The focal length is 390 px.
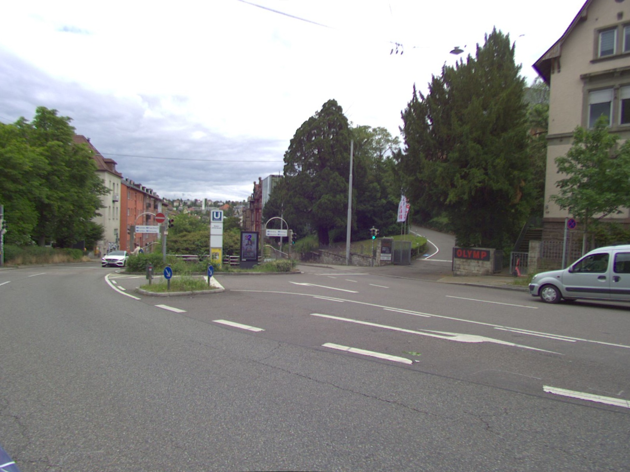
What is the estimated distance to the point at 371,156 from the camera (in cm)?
5557

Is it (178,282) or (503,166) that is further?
(503,166)

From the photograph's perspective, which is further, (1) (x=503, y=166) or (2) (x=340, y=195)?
(2) (x=340, y=195)

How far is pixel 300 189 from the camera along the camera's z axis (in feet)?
163

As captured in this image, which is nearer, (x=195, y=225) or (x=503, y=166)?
(x=503, y=166)

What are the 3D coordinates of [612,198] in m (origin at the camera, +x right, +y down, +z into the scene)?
(10.86, -1.33, 15.27)

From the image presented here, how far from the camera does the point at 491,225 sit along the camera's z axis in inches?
965

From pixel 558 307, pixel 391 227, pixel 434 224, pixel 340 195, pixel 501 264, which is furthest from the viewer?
pixel 434 224

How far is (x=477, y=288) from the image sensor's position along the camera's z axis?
16.8 m

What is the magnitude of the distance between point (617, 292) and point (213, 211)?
19.0m

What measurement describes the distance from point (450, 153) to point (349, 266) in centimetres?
1663

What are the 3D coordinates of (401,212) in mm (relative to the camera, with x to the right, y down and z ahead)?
(10463, -2782, 49025)

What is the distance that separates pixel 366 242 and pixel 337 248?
13.0 ft

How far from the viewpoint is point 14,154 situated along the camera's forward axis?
24267 mm

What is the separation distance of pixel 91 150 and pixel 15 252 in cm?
1168

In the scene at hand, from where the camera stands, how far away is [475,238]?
24132 millimetres

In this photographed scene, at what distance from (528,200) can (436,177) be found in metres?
4.94

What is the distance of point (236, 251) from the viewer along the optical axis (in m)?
28.7

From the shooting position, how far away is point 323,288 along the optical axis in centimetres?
1540

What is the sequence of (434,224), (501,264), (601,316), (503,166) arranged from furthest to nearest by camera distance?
(434,224), (501,264), (503,166), (601,316)

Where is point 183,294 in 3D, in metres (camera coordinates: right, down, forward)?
(-4.18, 1.81, 12.20)

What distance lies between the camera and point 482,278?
21776 mm

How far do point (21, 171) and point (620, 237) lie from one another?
3471 centimetres
